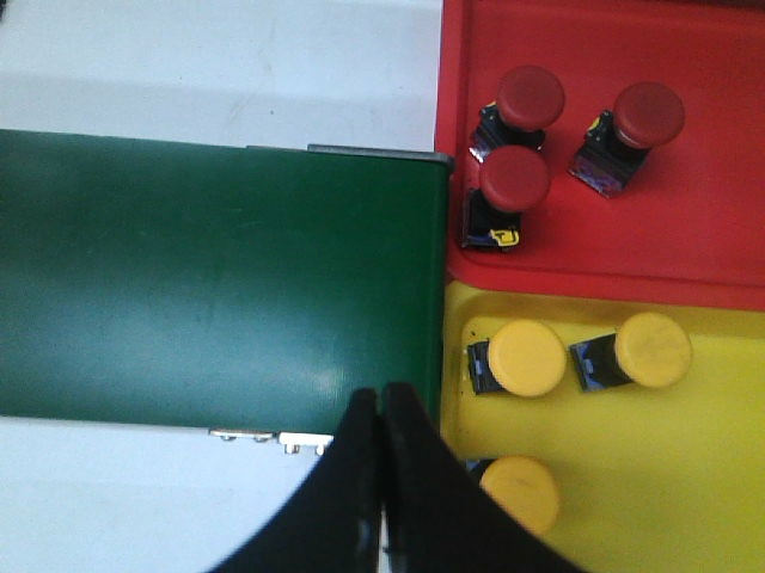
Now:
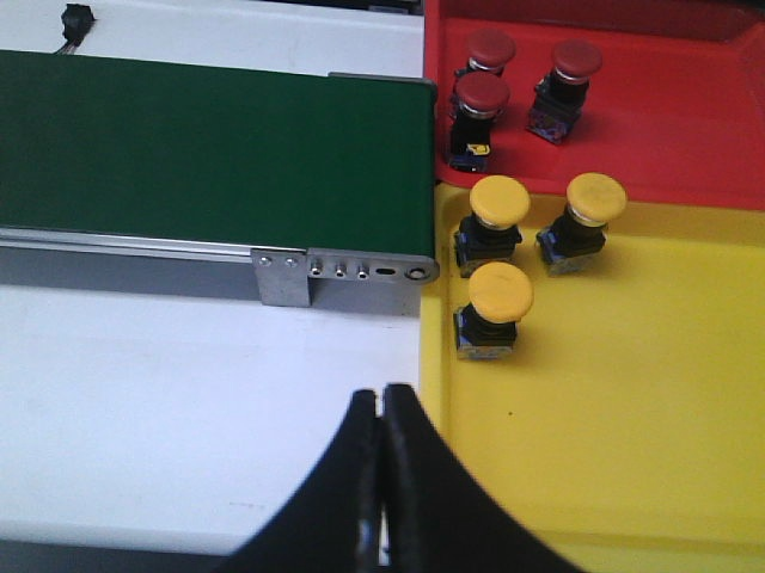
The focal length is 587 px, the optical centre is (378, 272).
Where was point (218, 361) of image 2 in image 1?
[188, 512]
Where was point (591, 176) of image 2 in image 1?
[649, 320]
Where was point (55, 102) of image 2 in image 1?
out of view
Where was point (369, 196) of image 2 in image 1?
[360, 349]
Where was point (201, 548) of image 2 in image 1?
out of view
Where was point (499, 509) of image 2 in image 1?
on the gripper
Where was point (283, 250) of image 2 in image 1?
[251, 434]
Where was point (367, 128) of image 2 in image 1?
[359, 238]
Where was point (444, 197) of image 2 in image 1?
[457, 299]
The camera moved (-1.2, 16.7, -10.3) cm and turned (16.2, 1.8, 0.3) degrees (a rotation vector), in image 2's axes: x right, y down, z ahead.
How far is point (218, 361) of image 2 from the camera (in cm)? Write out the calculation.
Same point in image 1: (188, 512)
Lens distortion: small
With the camera's turn undone = (188, 512) rotated by (-16.2, -1.8, -0.3) degrees = (132, 744)
Shift in y = 744 - 361 = 383 px
Pixels from centre = 744 - 272 = 472 px
Depth = (focal length * move down - pixels from centre * move ahead) / shift = (587 * 16.7 - 472 * (-10.3)) / 383 = (9802.9 - (-4861.6)) / 383 = 14664.5 / 383 = 38.3 cm
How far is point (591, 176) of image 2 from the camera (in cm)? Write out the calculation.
Same point in image 1: (649, 320)
Lens distortion: small
With the camera's turn undone = (649, 320) rotated by (-16.2, -1.8, -0.3) degrees = (644, 492)
Shift in y = 492 - 176 = 316 px
Pixels from centre = 492 - 272 = 220 px
Depth = (focal length * move down - pixels from centre * move ahead) / shift = (587 * 16.7 - 220 * (-10.3)) / 316 = (9802.9 - (-2266)) / 316 = 12068.9 / 316 = 38.2 cm
